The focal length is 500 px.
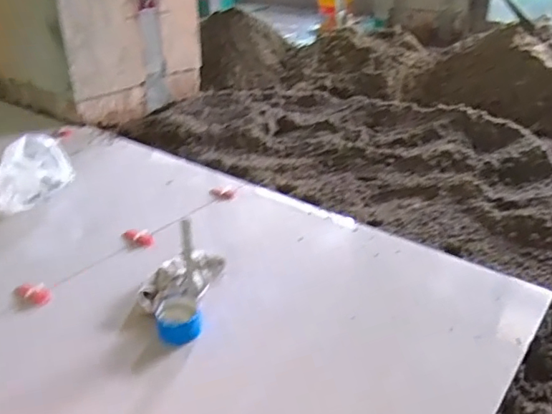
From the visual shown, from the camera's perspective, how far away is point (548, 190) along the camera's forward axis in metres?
1.315

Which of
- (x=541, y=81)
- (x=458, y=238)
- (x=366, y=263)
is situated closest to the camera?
(x=366, y=263)

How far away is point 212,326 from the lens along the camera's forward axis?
86.4 cm

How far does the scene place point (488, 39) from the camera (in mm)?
2305

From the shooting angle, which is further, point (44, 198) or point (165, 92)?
point (165, 92)

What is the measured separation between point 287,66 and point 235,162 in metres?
0.967

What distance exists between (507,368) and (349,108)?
1273mm

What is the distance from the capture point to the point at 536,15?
230.9 cm

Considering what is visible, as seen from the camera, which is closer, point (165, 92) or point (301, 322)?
point (301, 322)

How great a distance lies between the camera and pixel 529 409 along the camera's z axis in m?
0.764

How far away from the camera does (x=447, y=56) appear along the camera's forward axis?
96.66 inches

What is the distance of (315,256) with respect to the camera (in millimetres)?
1022

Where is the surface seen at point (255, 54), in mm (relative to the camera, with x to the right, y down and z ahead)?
(-100, -722, 2378)

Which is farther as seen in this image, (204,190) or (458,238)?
(204,190)

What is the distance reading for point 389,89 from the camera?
7.500ft

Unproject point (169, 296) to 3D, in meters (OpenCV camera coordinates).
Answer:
(-0.190, 0.160, 0.882)

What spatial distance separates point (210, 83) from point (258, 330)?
157.7 centimetres

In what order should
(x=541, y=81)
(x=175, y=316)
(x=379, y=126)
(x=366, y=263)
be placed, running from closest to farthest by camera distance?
(x=175, y=316), (x=366, y=263), (x=379, y=126), (x=541, y=81)

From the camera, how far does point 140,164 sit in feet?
4.773

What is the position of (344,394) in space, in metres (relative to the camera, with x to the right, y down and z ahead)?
(0.110, 0.302, 0.817)

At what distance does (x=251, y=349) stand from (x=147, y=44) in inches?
55.59

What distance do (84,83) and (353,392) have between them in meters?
1.432

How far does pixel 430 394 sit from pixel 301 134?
107.6cm
